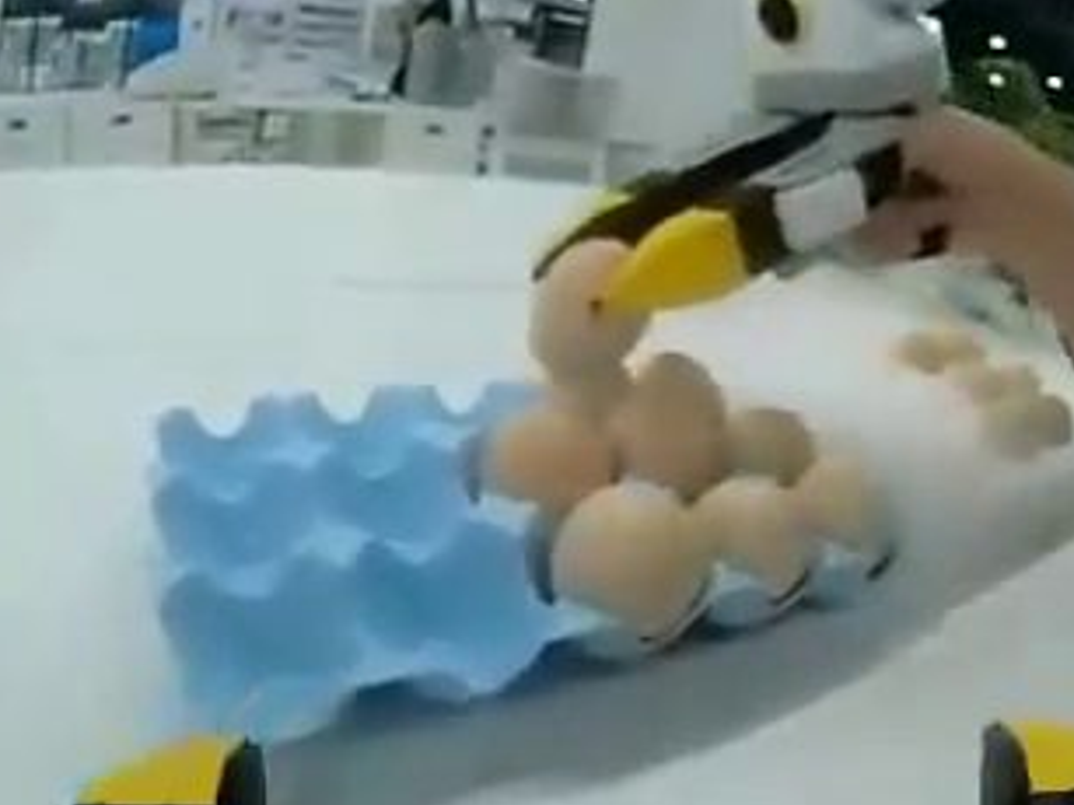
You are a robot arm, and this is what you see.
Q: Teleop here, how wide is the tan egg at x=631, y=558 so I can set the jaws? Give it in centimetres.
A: Looks like 3.9 cm.
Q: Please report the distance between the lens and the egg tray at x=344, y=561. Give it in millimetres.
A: 173 mm, roughly.
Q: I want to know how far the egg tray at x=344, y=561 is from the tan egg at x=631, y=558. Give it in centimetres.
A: Best guess: 7.2 cm.
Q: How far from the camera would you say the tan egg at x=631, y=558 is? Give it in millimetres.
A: It's about 182 mm away.
